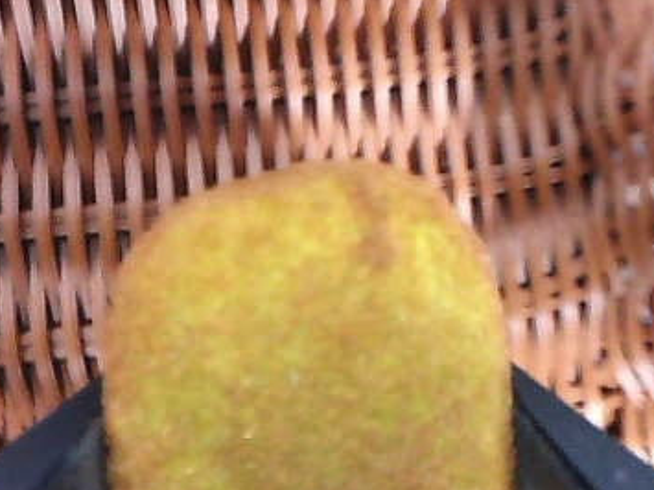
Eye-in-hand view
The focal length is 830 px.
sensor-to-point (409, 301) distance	0.091 m
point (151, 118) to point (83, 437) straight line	0.067 m
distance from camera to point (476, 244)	0.105 m
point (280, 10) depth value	0.149 m
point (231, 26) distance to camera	0.149 m
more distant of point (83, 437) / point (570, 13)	point (570, 13)
